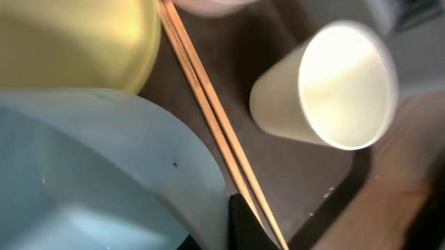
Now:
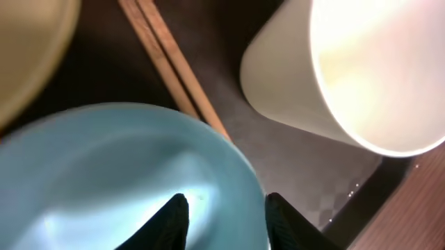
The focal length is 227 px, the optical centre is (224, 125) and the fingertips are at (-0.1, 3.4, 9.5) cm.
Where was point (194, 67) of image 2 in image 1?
[218, 94]
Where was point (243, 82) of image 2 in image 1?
[251, 106]
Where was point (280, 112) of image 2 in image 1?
[278, 126]
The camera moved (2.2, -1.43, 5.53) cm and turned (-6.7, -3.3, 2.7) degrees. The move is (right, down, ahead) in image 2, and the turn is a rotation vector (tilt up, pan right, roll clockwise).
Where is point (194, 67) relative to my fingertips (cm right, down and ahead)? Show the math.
In image 1: (218, 94)
Lens distortion: small
Without the rotation = (218, 94) rotated by (6.7, 3.3, -2.7) degrees = (229, 66)
Disparity in x = 229 − 194 = 35 px
Pixels from centre = 229 − 224 = 5 px
Depth = (focal length × move right − pixels from centre × move ahead) ÷ disparity = (227 × 2.2 − 5 × 5.53) ÷ 35 = (499.4 − 27.65) ÷ 35 = 471.75 ÷ 35 = 13.5 cm
Right of the camera = (x − centre x) × depth ÷ focal length = (194 − 224) × 13.5 ÷ 227 = -1.8 cm
Down from the camera = (y − centre y) × depth ÷ focal length = (67 − 125) × 13.5 ÷ 227 = -3.4 cm
Offset = (right, down, depth) − fingertips = (-1.8, -3.4, 13.5) − (-0.1, 3.4, 9.5) = (-1.7, -6.8, 4.0) cm
Would the fingertips close on that exact spot? no
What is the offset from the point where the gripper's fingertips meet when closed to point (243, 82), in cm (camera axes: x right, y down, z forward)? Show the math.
In image 1: (251, 106)
Lens distortion: small
Without the rotation = (251, 106) rotated by (6.7, 3.3, -2.7) degrees = (263, 77)
Disparity in x = 263 − 243 = 20 px
Pixels from centre = 263 − 224 = 39 px
Depth = (focal length × move right − pixels from centre × move ahead) ÷ disparity = (227 × 2.2 − 39 × 5.53) ÷ 20 = (499.4 − 215.67) ÷ 20 = 283.73 ÷ 20 = 14.2 cm
Right of the camera = (x − centre x) × depth ÷ focal length = (243 − 224) × 14.2 ÷ 227 = 1.2 cm
Down from the camera = (y − centre y) × depth ÷ focal length = (82 − 125) × 14.2 ÷ 227 = -2.7 cm
Offset = (right, down, depth) − fingertips = (1.2, -2.7, 14.2) − (-0.1, 3.4, 9.5) = (1.3, -6.1, 4.7) cm
Would the fingertips close on that exact spot? no
